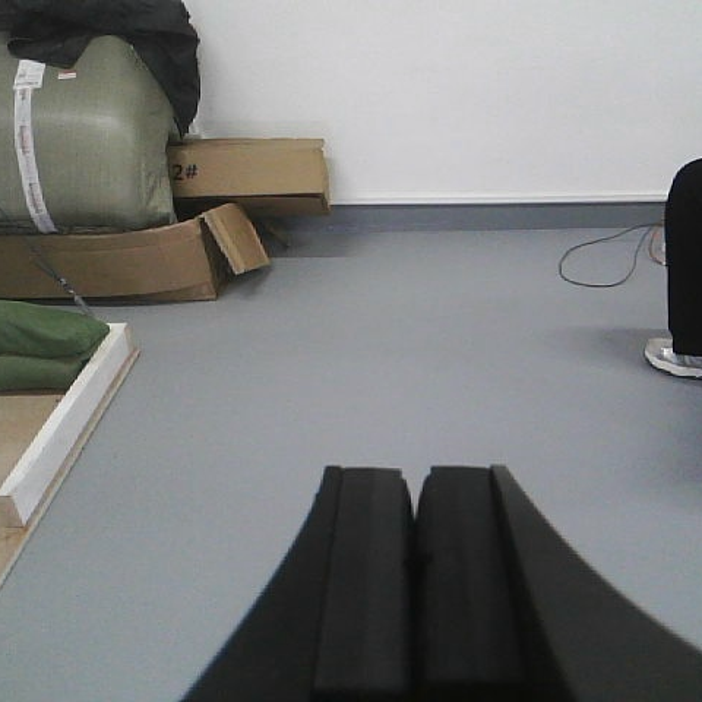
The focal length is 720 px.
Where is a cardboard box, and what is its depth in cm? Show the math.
Pixel: (274, 176)
Endpoints: (249, 139), (249, 214)
Span in pixels = 214 - 139 = 75 px
Actual span ≈ 25.2 cm
Distance from the camera = focal length × actual span / span in pixels = 720 × 25.2 / 75 = 241.9 cm
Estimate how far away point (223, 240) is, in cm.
213.6
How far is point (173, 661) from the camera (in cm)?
111.6
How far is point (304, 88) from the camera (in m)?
2.416
